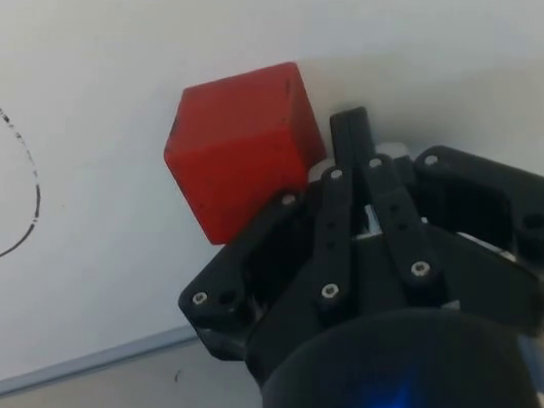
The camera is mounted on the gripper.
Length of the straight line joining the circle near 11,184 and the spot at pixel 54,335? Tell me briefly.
12.6 centimeters
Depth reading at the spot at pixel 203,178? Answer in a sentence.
It's 23.4 centimeters away.
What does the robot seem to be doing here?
Grasping or moving a block
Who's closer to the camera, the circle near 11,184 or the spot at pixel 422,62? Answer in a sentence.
Pretty sure it's the spot at pixel 422,62.
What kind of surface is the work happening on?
A smooth white surface with a grey strip along its lower edge.
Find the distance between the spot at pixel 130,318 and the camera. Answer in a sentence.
Its depth is about 38.2 centimeters.
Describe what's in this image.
A black robotic gripper is next to a red cube on a white surface, with part of a hand-drawn black curve at the left edge.
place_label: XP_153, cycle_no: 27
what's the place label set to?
XP_153
